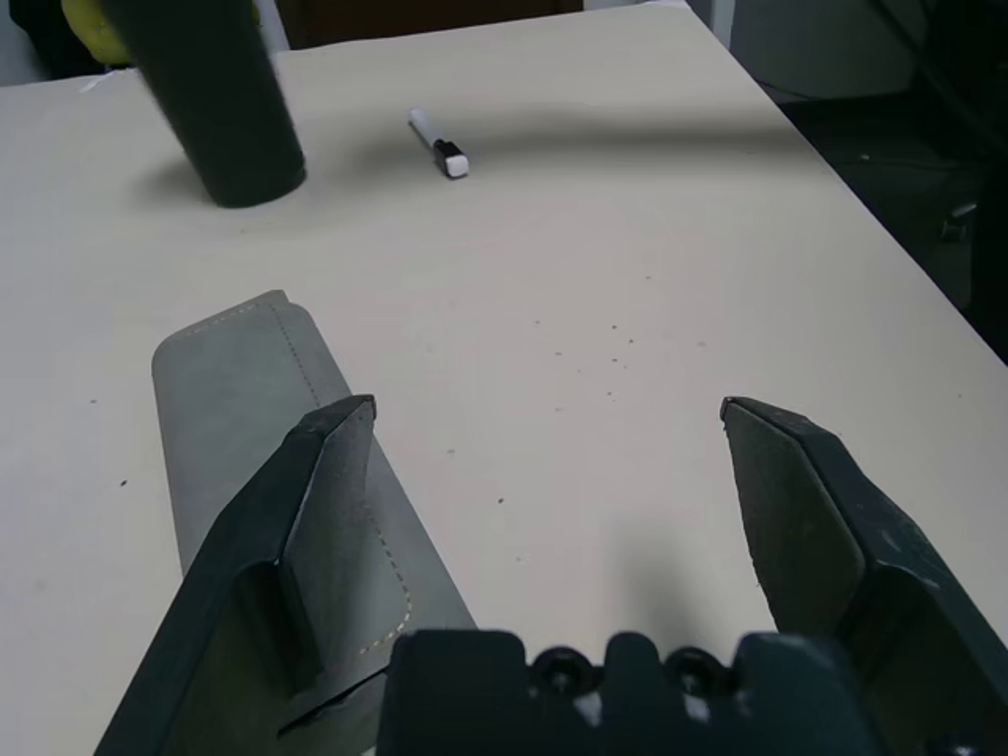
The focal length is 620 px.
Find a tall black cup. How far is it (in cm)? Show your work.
Location: (197, 51)
Edge pixels: (163, 114), (267, 55)
Apparent size = √((267 - 163)² + (114 - 55)²) = 120 px
Physical size ≈ 6.4 cm
Distance = focal length · physical size / apparent size = 620 · 6.4 / 120 = 33.1 cm
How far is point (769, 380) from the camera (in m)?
0.21
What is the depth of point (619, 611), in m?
0.16
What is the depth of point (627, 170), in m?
0.34
